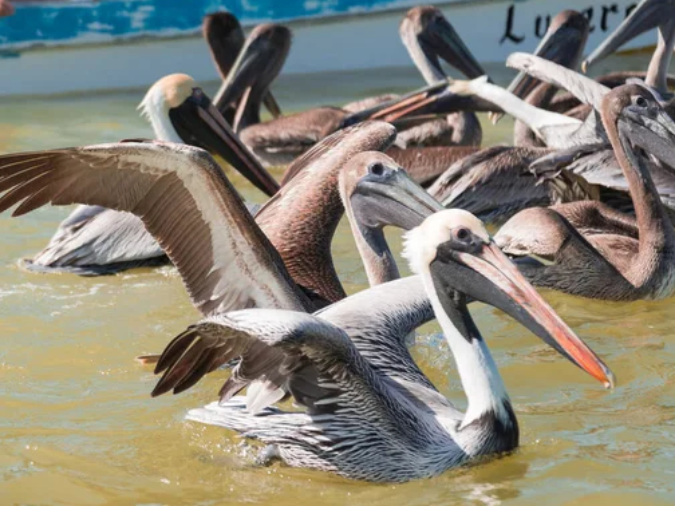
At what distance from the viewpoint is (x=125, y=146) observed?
28.1 feet

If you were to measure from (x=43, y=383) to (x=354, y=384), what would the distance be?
7.13 ft

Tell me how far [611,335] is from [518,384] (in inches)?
44.6

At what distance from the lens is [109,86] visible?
803 inches

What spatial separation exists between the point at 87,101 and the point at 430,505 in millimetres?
12990

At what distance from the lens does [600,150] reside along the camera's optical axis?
12.3 metres

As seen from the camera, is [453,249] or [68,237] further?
[68,237]

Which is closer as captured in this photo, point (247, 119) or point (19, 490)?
point (19, 490)

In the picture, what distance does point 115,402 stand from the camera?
344 inches

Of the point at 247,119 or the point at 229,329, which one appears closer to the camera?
the point at 229,329

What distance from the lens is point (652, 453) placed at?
765 centimetres

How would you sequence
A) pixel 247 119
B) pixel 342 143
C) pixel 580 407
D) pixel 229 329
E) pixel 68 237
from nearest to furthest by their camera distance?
pixel 229 329 < pixel 580 407 < pixel 342 143 < pixel 68 237 < pixel 247 119

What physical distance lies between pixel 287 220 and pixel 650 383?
1.57 metres

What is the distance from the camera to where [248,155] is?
1235cm

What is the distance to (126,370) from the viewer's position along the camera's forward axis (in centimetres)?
937

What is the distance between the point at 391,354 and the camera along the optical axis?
811cm

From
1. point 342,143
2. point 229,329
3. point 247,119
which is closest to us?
point 229,329

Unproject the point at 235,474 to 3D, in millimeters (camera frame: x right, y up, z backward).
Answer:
(-272, -588, -7602)

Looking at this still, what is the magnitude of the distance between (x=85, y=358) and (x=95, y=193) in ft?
2.99

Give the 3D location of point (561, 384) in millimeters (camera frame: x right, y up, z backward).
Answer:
(696, -410, -8902)

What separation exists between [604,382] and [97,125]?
37.5 ft

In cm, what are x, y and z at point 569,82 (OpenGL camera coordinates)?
(112, 82, -1381)

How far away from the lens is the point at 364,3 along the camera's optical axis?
66.2 ft
